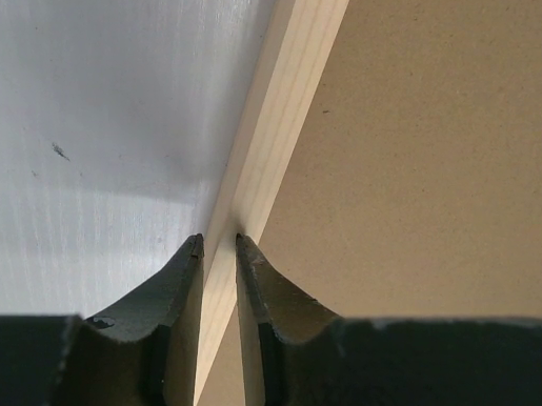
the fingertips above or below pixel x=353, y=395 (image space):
above
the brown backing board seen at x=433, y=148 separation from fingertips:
3.8 inches
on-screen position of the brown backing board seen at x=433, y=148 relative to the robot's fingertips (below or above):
above
